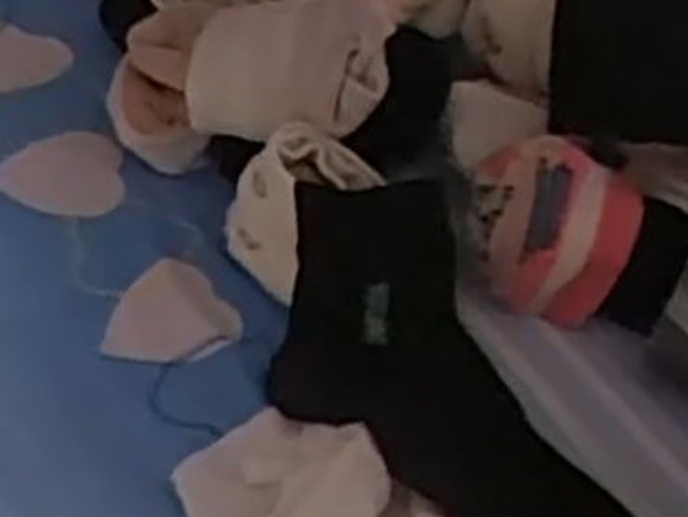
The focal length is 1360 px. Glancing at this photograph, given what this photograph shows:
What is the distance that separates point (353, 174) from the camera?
1.996ft

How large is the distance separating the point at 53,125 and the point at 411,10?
194 millimetres

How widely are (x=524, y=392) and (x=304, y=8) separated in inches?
7.86

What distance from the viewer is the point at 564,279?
2.014 feet

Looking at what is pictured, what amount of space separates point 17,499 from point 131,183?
0.558ft

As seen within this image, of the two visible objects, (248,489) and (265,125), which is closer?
(248,489)

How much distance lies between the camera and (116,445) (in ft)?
1.920

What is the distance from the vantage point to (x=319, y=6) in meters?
0.619

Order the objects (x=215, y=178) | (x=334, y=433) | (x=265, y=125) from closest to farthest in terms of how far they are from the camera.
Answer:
1. (x=334, y=433)
2. (x=265, y=125)
3. (x=215, y=178)

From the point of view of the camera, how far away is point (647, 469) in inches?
22.81

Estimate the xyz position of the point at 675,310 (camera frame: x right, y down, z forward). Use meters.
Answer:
(0.148, 0.023, 0.597)

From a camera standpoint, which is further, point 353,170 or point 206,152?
point 206,152

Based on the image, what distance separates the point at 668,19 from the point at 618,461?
0.220 m

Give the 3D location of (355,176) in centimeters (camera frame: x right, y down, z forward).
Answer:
(0.5, -3.6, 60.9)

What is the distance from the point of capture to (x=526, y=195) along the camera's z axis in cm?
60.3

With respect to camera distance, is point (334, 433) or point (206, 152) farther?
point (206, 152)

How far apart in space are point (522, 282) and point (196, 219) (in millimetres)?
169

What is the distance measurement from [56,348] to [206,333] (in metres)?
0.065

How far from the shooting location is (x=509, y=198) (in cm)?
60.5

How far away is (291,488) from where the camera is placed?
0.542 meters

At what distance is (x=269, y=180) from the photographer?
609 mm

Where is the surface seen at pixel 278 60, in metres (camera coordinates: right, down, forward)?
(-0.029, -0.089, 0.619)

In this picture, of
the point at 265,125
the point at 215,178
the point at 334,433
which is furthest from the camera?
the point at 215,178
